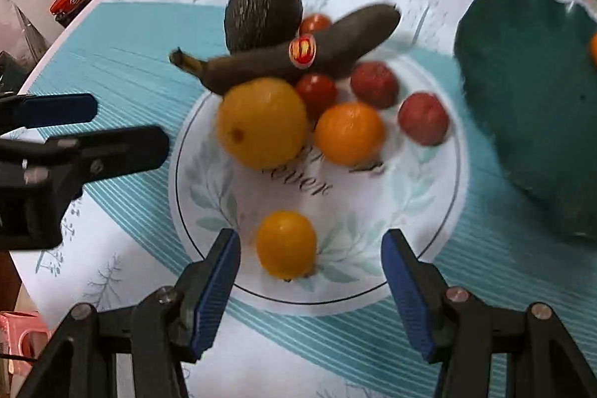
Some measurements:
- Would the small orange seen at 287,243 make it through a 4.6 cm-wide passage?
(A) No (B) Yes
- (B)
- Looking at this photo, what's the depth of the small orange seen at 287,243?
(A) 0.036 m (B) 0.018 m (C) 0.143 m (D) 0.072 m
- (C)
